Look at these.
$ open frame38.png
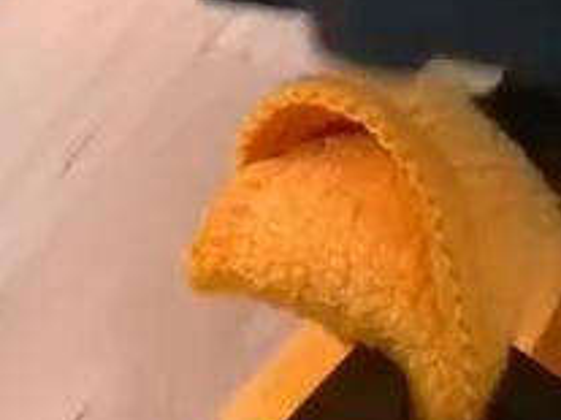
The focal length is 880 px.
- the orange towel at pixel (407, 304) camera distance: 9.4 cm
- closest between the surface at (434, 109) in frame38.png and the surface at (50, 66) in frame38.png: The surface at (434, 109) in frame38.png
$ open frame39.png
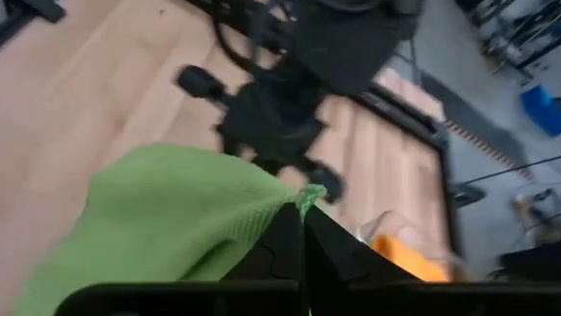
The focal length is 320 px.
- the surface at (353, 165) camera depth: 54.6 cm
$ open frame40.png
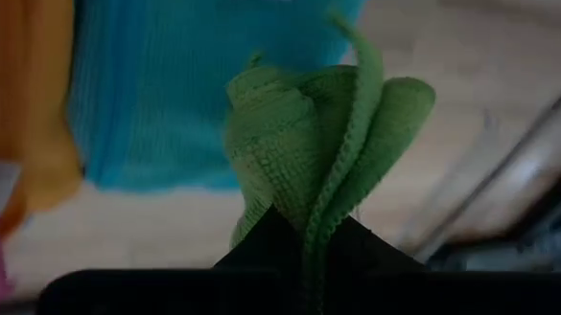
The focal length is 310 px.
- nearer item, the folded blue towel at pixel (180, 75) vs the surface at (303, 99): The surface at (303, 99)
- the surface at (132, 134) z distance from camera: 14.6 cm
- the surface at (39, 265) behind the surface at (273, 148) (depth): 11.3 cm
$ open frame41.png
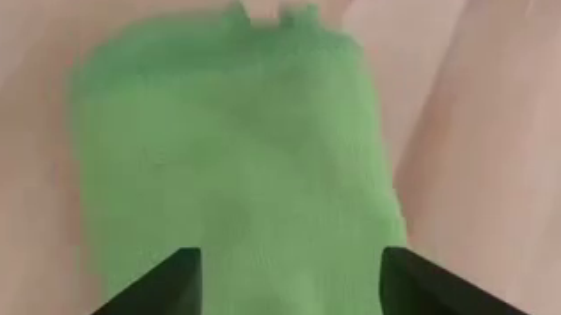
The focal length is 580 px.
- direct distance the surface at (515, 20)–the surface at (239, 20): 12.4 cm
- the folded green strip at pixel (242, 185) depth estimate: 18.9 cm
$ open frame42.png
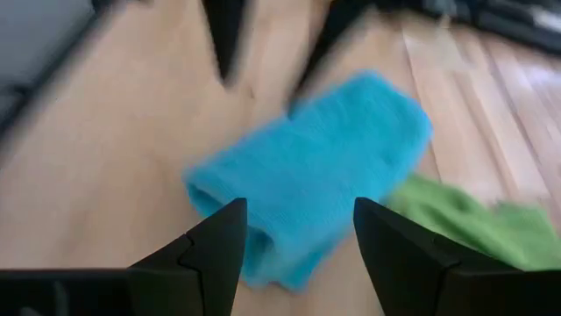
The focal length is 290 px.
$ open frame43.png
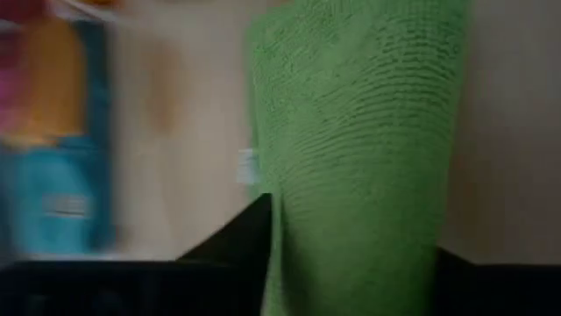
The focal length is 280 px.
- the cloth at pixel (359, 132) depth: 8.2 cm
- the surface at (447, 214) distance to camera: 11.7 cm
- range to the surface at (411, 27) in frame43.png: 7.7 cm
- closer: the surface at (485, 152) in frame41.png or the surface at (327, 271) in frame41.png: The surface at (327, 271) in frame41.png
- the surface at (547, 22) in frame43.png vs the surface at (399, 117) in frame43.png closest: The surface at (399, 117) in frame43.png
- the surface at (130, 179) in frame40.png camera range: 16.3 cm
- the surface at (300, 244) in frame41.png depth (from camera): 18.6 cm
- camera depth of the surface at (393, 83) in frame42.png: 32.8 cm
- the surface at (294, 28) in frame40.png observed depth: 13.7 cm
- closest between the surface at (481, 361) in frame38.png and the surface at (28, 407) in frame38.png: The surface at (481, 361) in frame38.png
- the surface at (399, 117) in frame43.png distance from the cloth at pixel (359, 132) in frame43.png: 1.1 cm
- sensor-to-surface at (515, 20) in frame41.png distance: 25.7 cm
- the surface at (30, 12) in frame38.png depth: 20.8 cm
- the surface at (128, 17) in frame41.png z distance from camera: 21.4 cm
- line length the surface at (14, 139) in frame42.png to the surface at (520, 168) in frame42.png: 45.4 cm
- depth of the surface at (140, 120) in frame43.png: 24.4 cm
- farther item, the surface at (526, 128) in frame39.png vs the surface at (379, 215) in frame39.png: The surface at (526, 128) in frame39.png
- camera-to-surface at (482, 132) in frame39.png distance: 284.3 cm
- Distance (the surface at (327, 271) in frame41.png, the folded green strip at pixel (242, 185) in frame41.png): 3.9 cm
